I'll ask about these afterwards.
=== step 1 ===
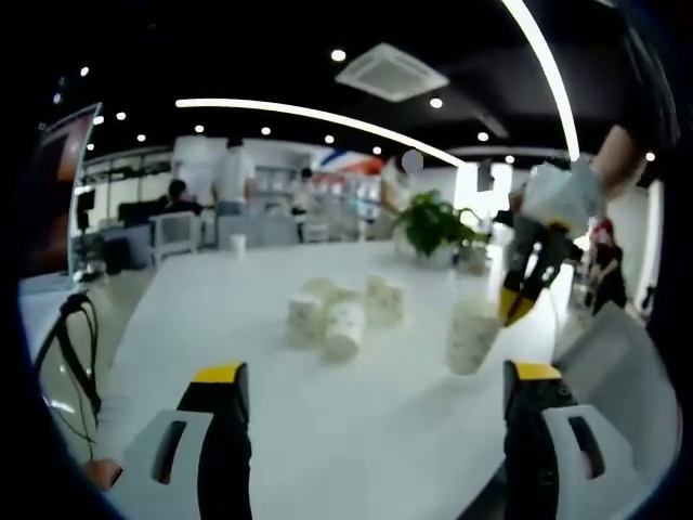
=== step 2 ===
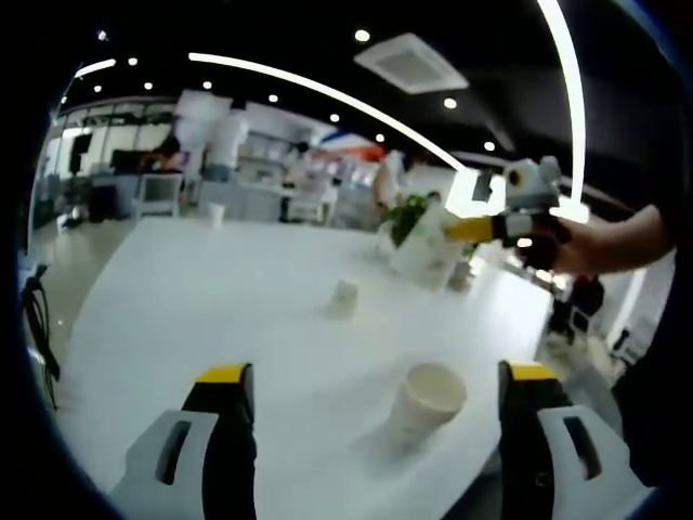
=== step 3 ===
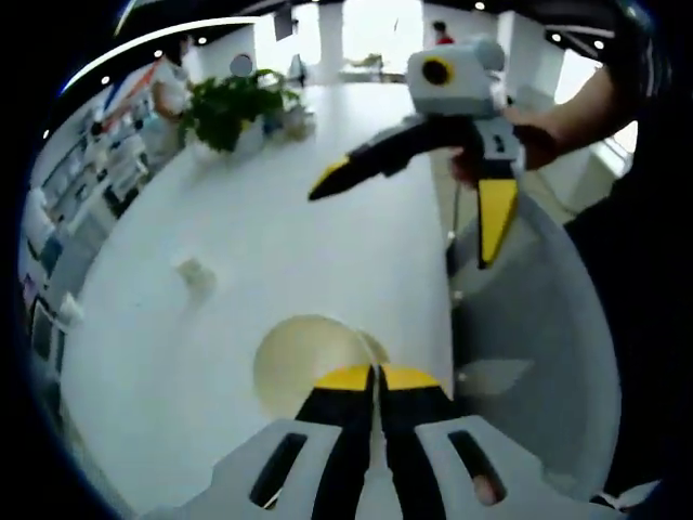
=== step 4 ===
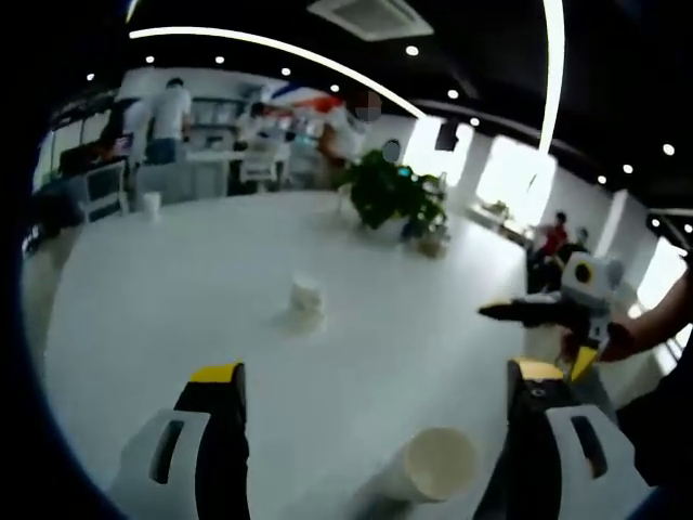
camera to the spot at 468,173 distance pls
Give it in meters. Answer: Close to 4.518 metres.
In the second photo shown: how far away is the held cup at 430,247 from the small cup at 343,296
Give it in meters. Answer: I'd say 0.274 metres.
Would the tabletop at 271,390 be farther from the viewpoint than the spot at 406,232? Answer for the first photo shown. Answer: No.
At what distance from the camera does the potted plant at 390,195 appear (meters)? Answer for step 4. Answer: I'd estimate 0.693 metres.
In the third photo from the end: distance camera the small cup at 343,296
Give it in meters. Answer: 0.462 metres or so.
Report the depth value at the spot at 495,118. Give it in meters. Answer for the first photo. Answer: Maybe 2.926 metres.
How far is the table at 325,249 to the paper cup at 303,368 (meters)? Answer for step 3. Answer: roughly 0.282 metres
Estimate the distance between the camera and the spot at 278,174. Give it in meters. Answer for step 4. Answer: The spot at 278,174 sits about 2.562 metres away.
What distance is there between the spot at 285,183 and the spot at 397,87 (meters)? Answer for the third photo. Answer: About 1.362 metres, straight-line.
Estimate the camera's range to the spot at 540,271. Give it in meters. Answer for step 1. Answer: About 0.208 metres from the camera.
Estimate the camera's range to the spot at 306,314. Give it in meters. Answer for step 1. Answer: 0.345 metres or so.
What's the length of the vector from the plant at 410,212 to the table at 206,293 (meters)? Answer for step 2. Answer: Estimated: 0.709 metres.
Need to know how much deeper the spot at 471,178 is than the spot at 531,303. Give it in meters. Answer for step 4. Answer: The spot at 471,178 sits 4.258 metres further back.
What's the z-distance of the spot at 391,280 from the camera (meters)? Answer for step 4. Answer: The camera is 0.602 metres from the spot at 391,280.
